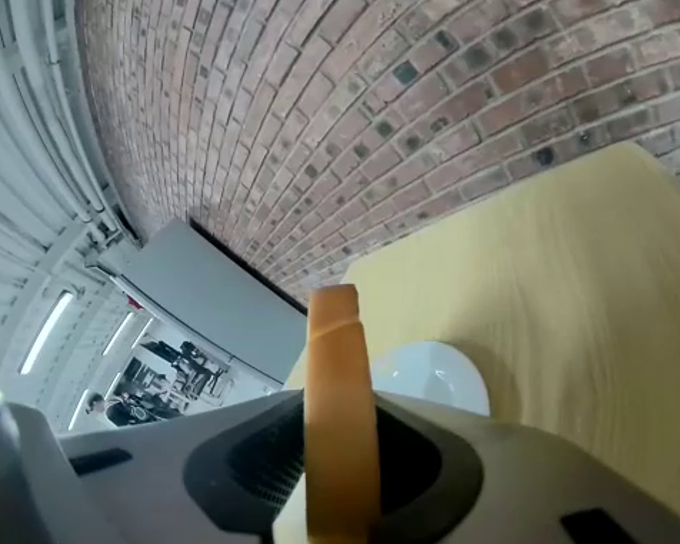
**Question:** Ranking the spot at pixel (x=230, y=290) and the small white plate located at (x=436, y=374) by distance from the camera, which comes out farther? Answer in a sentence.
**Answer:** That's the spot at pixel (x=230, y=290).

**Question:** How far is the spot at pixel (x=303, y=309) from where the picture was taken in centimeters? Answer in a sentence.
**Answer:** It's roughly 170 cm from the lens.

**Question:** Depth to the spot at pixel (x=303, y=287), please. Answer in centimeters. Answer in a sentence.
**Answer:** It's 140 cm away.

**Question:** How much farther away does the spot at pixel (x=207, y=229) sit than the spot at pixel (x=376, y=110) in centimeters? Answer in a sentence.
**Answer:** The gap is 90 cm.

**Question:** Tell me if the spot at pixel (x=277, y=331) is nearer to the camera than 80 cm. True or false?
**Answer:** False.

